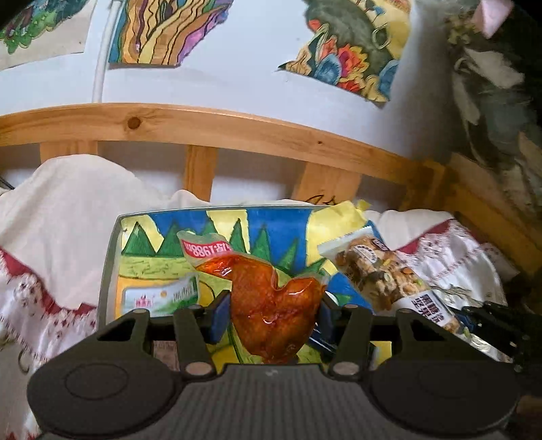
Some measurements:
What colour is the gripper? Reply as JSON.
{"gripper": "black"}
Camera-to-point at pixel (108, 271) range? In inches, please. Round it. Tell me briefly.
I'd say 9 inches.
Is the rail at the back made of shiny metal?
No, the rail at the back is wooden.
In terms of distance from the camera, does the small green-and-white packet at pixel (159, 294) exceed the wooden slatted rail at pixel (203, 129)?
No
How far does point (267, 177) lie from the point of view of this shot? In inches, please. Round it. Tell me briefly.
Around 16 inches.
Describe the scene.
A dark two-sided gripper is in front of a shallow tray with a colourful painted pattern of blue, yellow and green. Several packets are in view, including a clear-windowed one with reddish-orange contents and another with brown contents. Behind them are patterned fabric, a wooden rail and a pale wall with colourful pictures.
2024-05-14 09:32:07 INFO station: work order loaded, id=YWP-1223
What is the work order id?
YWP-1223
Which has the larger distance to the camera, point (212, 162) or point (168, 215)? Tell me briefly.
Point (212, 162) is further away.
